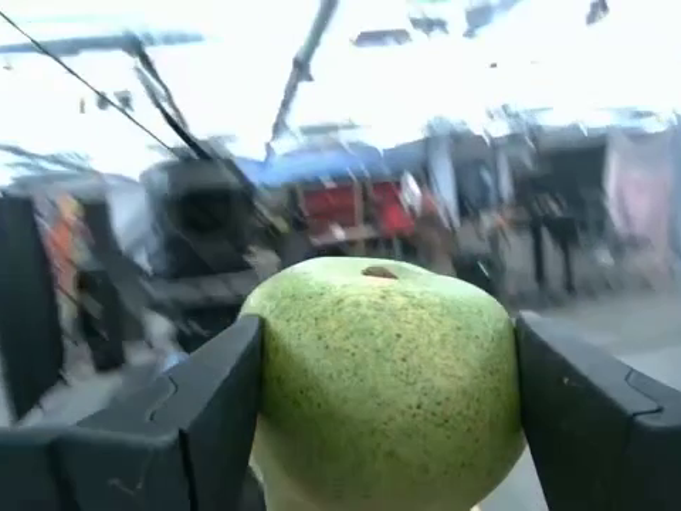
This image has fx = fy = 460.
The spot at (563, 58) — depth?
Answer: Around 4.4 metres.
What's the 3D distance the spot at (563, 58) to the spot at (676, 91)?
Answer: It comes to 1.2 metres.
With the spot at (678, 412) as zero, what's the depth of the spot at (668, 31)?
Answer: It's 4.3 metres deeper.
Looking at this photo, what's the depth of the spot at (676, 91)?
Answer: It's roughly 4.5 metres from the lens.
